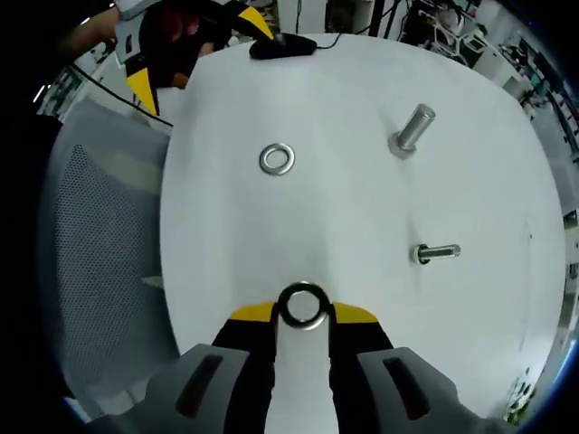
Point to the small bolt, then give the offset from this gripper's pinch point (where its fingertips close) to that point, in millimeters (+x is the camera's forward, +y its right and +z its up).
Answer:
(436, 255), offset (-5, 107, 34)

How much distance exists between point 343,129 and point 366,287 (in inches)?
6.47

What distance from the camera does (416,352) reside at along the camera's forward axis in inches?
5.38

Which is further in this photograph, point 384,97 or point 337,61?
point 337,61

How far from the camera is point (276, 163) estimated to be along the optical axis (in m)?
0.185

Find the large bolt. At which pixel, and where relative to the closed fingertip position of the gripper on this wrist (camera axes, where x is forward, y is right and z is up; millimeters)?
(412, 129), offset (15, 105, 147)

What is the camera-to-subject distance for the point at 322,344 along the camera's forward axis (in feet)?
0.485

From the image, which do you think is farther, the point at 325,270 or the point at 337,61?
the point at 337,61

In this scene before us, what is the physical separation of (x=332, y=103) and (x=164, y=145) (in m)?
0.232

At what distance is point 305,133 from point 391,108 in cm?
12.4

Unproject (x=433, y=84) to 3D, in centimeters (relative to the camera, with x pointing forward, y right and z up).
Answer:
(21.0, 24.7, 24.5)

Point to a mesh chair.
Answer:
(100, 253)

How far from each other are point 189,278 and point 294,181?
0.144 meters

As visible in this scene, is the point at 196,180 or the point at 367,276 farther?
the point at 196,180

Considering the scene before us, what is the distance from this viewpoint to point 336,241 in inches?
6.56

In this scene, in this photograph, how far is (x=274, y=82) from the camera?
0.213m

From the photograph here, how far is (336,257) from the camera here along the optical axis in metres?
0.164

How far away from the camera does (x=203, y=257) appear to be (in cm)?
17.0

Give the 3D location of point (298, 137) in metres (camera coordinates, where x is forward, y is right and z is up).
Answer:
(0.190, 0.002, 0.088)

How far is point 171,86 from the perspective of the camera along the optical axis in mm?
514
